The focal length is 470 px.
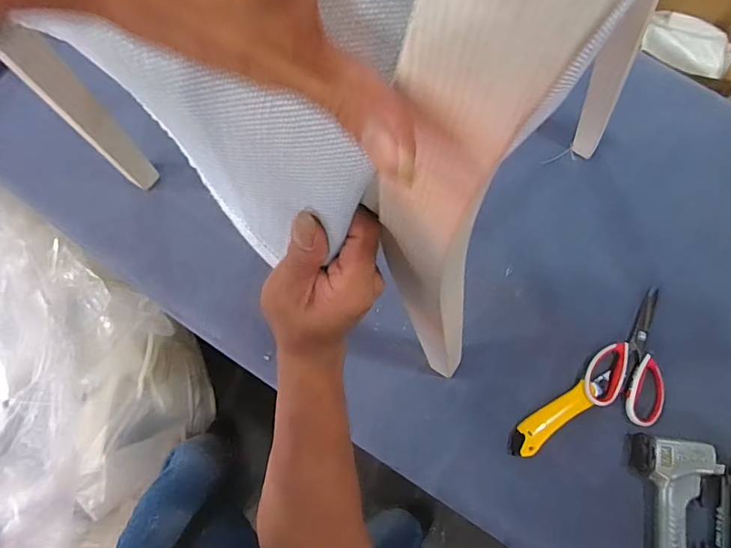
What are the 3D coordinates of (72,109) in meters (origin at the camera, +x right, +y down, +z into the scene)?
(-0.313, -0.174, 0.571)

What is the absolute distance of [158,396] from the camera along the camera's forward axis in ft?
3.394

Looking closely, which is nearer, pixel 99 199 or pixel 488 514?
pixel 488 514

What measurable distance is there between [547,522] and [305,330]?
457 millimetres

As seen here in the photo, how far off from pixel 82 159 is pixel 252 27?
694 mm

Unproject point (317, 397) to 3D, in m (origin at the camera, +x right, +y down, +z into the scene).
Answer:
(-0.033, 0.094, 0.346)

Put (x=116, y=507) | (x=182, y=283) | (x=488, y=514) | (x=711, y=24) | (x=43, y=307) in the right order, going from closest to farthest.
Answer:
(x=488, y=514) < (x=182, y=283) < (x=43, y=307) < (x=116, y=507) < (x=711, y=24)

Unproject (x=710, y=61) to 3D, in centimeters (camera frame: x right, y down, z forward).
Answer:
(99.1, -60.5, 128.0)

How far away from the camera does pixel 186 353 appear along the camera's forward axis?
3.720 ft

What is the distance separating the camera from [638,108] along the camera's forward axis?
0.770 meters

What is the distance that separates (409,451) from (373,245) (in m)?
0.410

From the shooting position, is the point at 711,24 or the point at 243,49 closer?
the point at 243,49

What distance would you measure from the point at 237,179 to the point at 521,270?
0.472 m

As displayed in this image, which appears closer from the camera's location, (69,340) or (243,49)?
(243,49)

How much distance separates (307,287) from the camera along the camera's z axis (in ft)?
0.950

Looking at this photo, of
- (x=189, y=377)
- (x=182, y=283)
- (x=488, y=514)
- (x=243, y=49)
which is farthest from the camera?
(x=189, y=377)

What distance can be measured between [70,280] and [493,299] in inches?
27.68

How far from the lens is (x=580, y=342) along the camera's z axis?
1.964 ft

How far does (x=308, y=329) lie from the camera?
0.295 meters

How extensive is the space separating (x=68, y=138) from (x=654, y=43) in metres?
1.464

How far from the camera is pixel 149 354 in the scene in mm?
1011

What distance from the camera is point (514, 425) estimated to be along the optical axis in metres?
0.571

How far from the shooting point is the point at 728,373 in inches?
22.62
